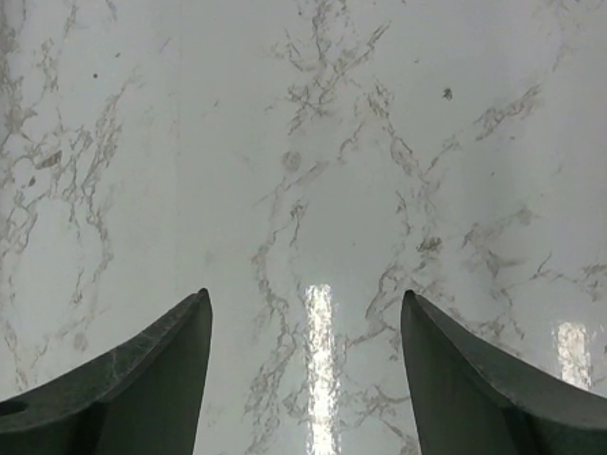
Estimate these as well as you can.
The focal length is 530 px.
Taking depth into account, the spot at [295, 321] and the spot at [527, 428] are 24.9 cm apart.
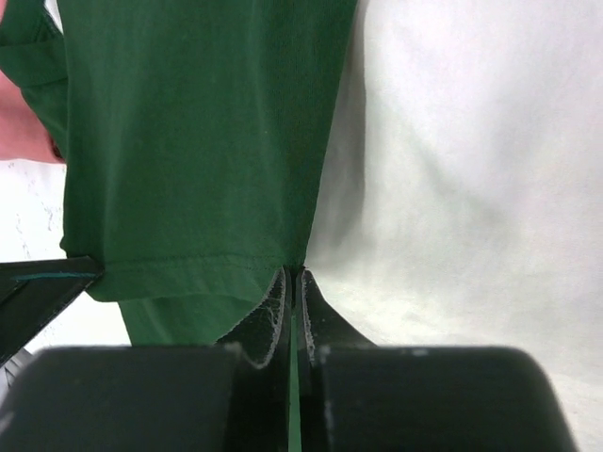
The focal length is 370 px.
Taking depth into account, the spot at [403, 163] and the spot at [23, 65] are 25.9 cm apart.
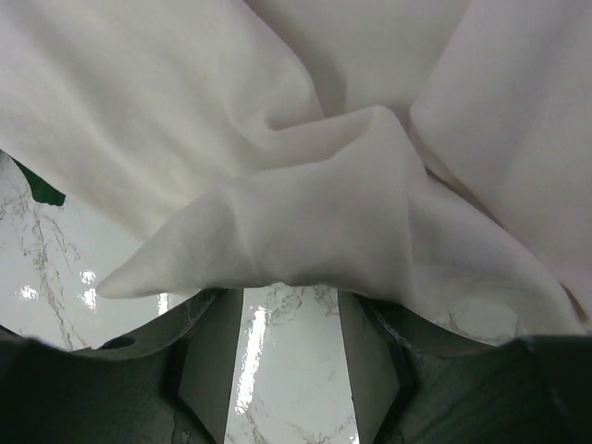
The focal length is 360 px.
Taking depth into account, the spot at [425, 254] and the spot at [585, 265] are 5.5 cm apart.
